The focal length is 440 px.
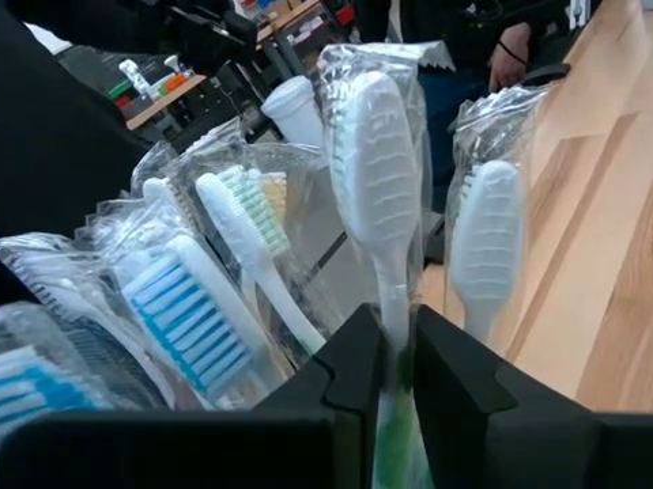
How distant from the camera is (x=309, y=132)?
320.5 centimetres

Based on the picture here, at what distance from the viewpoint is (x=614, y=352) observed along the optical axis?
0.221 m

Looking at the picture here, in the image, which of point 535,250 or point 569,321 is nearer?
point 569,321

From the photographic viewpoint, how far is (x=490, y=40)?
80.0 cm

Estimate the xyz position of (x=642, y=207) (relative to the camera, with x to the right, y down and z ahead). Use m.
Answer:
(0.213, -0.025, 0.284)

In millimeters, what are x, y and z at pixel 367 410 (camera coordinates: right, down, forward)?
(6, 24, 62)

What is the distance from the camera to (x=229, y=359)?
101mm

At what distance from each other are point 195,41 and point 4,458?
599 mm

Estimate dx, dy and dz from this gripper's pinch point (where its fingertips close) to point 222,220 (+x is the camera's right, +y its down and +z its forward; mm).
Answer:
(-44, -25, 9)

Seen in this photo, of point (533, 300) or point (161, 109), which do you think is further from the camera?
point (161, 109)

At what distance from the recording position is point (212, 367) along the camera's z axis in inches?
3.95

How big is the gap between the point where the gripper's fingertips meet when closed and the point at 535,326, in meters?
0.189

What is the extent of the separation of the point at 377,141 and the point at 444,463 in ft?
0.195

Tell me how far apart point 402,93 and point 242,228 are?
5.5cm

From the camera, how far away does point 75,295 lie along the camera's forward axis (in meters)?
0.161

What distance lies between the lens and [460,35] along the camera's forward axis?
82.0cm

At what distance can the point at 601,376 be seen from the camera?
215 millimetres

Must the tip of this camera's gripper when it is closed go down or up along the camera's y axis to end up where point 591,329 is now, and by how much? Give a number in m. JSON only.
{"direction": "down", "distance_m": 0.029}

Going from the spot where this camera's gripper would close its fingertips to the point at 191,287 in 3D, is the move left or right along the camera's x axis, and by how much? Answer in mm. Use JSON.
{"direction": "left", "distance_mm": 47}

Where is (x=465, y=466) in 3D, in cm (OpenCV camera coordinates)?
(2.1, 3.4, 6.6)

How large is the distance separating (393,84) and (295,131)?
3.213 metres

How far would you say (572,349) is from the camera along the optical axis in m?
0.236

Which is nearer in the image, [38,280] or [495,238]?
[495,238]

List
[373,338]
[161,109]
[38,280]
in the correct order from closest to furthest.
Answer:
1. [373,338]
2. [38,280]
3. [161,109]

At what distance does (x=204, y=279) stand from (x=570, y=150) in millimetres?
379

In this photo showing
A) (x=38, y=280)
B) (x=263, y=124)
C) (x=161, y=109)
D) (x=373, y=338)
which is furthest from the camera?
(x=263, y=124)

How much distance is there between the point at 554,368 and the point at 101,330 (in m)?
0.220
